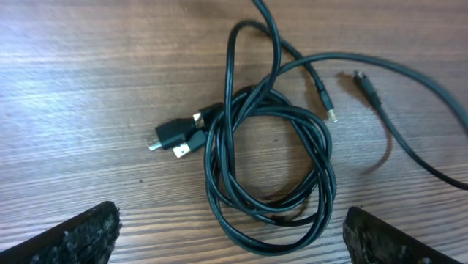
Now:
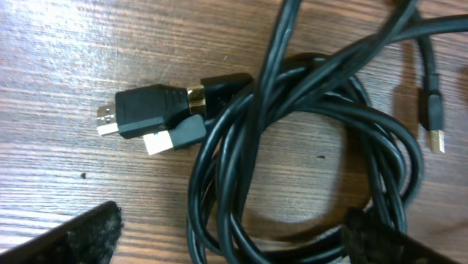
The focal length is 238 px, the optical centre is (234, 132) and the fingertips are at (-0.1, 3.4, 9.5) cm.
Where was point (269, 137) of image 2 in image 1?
[243, 135]
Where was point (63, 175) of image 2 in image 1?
[129, 183]
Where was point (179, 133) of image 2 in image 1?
[192, 141]
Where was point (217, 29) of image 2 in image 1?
[200, 85]
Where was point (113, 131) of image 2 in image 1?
[158, 147]
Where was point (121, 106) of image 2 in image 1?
[159, 133]
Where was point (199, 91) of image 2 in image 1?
[198, 116]
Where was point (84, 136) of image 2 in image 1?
[139, 156]
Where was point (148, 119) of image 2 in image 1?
[176, 136]
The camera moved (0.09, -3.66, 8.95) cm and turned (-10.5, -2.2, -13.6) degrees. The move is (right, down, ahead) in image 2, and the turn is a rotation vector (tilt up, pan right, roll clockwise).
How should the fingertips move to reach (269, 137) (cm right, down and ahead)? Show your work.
Same point in image 1: (243, 135)
Lens distortion: small
Without the rotation = (243, 135) rotated by (10.5, 2.2, 13.6) degrees = (257, 95)
Parallax in y = 95 - 137 = -42 px
Pixels from centre = 95 - 132 = -37 px
Depth = (focal length · move down - pixels from centre · move ahead) / parallax = (238 · (-3.66) - (-37) · 8.95) / (-42) = (-871.08 - (-331.15)) / (-42) = -539.93 / (-42) = 12.9 cm
Right of the camera = (x - centre x) · depth / focal length = (269 - 234) · 12.9 / 238 = 1.9 cm
Down from the camera = (y - centre y) · depth / focal length = (137 - 132) · 12.9 / 238 = 0.3 cm
From the fingertips = (right, down, depth) - fingertips = (1.9, 0.3, 12.9) - (-0.1, 3.4, 9.5) = (2.0, -3.1, 3.4) cm
Between the fingers? no
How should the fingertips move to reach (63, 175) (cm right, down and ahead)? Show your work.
Same point in image 1: (129, 183)
Lens distortion: small
Without the rotation = (129, 183) rotated by (10.5, 2.2, 13.6) degrees = (137, 114)
Parallax in x = 137 - 63 = 74 px
Pixels from centre = 137 - 234 = -97 px
Depth = (focal length · move right - pixels from centre · move ahead) / parallax = (238 · 0.09 - (-97) · 8.95) / 74 = (21.42 - (-868.15)) / 74 = 889.57 / 74 = 12.0 cm
Right of the camera ≈ -8.8 cm
Down from the camera ≈ 2.2 cm
From the fingertips = (right, down, depth) - fingertips = (-8.8, 2.2, 12.0) - (-0.1, 3.4, 9.5) = (-8.7, -1.2, 2.5) cm
Between the fingers? no
